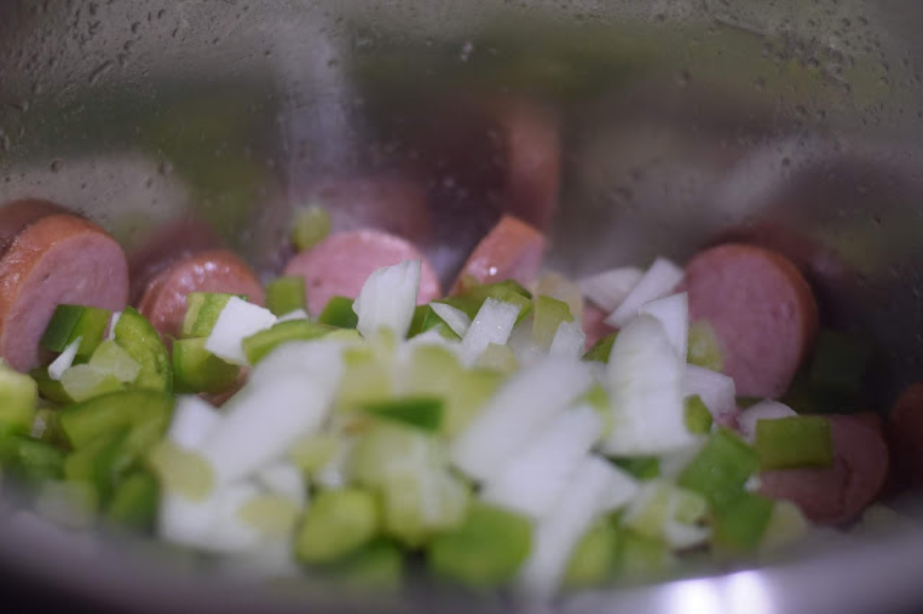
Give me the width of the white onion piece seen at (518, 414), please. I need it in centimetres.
0.8
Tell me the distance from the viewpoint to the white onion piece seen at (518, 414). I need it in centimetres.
20.0
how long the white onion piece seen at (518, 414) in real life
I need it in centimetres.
2.4
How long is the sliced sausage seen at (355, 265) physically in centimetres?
3.0
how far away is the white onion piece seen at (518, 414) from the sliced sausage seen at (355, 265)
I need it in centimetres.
8.8
